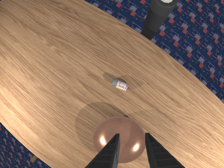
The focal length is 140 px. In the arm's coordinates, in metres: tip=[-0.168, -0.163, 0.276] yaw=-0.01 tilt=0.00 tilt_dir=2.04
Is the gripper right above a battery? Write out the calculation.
Battery: pixel (119, 84)
Going straight down, the gripper lands at: (131, 94)
Gap right in the image ≈ -0.035 m
Gap up in the image ≈ 0.037 m
Image right, in the arm's axes = (cos(yaw), sin(yaw)) = (cos(-0.01), sin(-0.01)) = (1.000, -0.010)
Image up, in the arm's axes = (-sin(yaw), cos(yaw)) = (0.010, 1.000)
Move = gap right · image right + gap up · image up = -0.035 · (1.000, -0.010) + 0.037 · (0.010, 1.000) = (-0.035, 0.037) m
New position = tip + move = (-0.168, -0.163) + (-0.035, 0.037) = (-0.203, -0.126) m
Distance to move = √((-0.035)² + 0.037²) = 0.051 m
Lined up (within 0.02 m)? 0.051 ≥ 0.02, so no
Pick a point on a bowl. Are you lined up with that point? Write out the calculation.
Bowl: pixel (127, 135)
Going straight down, the gripper lands at: (131, 94)
Gap right in the image ≈ -0.019 m
Gap up in the image ≈ -0.148 m
Image right, in the arm's axes = (cos(yaw), sin(yaw)) = (cos(-0.01), sin(-0.01)) = (1.000, -0.010)
Image up, in the arm's axes = (-sin(yaw), cos(yaw)) = (0.010, 1.000)
Move = gap right · image right + gap up · image up = -0.019 · (1.000, -0.010) + (-0.148) · (0.010, 1.000) = (-0.020, -0.148) m
New position = tip + move = (-0.168, -0.163) + (-0.020, -0.148) = (-0.188, -0.311) m
Distance to move = √((-0.020)² + (-0.148)²) = 0.149 m
Lined up (within 0.02 m)? 0.149 ≥ 0.02, so no
